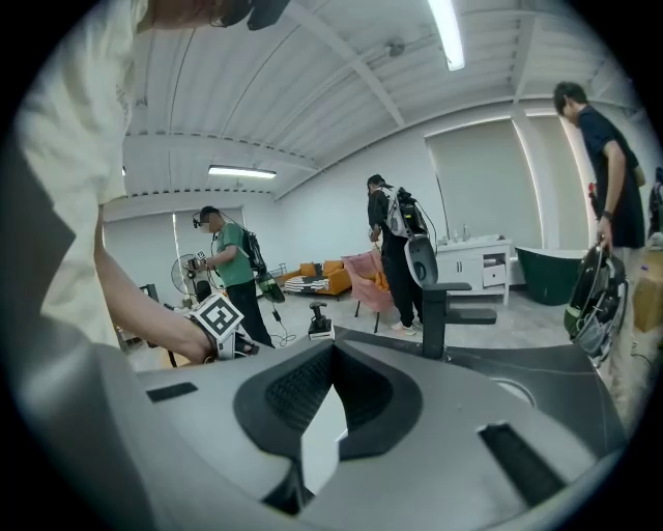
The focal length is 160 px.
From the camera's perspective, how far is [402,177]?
8.163 feet

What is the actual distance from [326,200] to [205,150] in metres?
2.644

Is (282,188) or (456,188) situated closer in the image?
(456,188)

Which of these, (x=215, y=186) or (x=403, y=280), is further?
(x=215, y=186)

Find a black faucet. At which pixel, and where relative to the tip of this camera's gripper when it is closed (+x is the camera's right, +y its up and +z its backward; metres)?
[436,310], offset (0.237, -0.057, -0.186)

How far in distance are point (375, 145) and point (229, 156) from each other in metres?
2.671

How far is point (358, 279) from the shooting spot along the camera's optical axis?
6.166 ft

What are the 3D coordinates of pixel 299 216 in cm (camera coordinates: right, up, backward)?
(-88.5, 124.7, -426.9)

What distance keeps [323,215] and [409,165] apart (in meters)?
2.192

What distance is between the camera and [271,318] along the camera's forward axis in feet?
8.868

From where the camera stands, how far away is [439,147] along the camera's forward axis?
78.29 inches

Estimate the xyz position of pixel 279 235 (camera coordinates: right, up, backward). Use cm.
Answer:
(-166.6, 77.9, -481.4)

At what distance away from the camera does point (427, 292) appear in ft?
0.987

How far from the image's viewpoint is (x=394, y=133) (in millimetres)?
2338

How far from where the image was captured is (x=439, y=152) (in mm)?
2018

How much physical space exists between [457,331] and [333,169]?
373.7 cm

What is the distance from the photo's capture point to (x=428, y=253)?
1.247 metres
